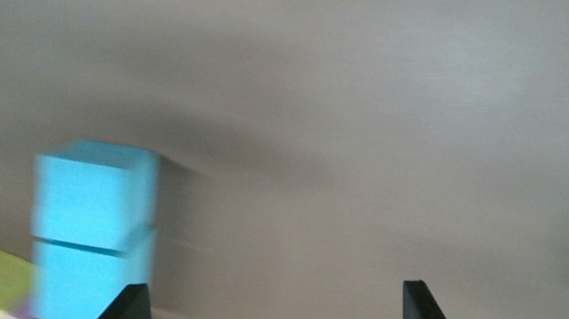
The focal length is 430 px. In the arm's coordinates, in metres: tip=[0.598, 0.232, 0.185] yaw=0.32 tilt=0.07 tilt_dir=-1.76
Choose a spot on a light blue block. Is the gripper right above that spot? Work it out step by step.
Light blue block: pixel (95, 187)
Where the gripper would land: (298, 164)
Gap right in the image ≈ -0.136 m
Gap up in the image ≈ 0.000 m
Image right, in the arm's axes = (cos(yaw), sin(yaw)) = (cos(0.32), sin(0.32)) = (0.949, 0.315)
Image up, in the arm's axes = (-sin(yaw), cos(yaw)) = (-0.315, 0.949)
Move = gap right × image right + gap up × image up = -0.136 × (0.949, 0.315) + 0.000 × (-0.315, 0.949) = (-0.129, -0.043) m
Target = tip + move = (0.598, 0.232) + (-0.129, -0.043) = (0.469, 0.189) m
Length of the move = √((-0.129)² + (-0.043)²) = 0.136 m
Lined up (within 0.02 m)? 0.136 ≥ 0.02, so no
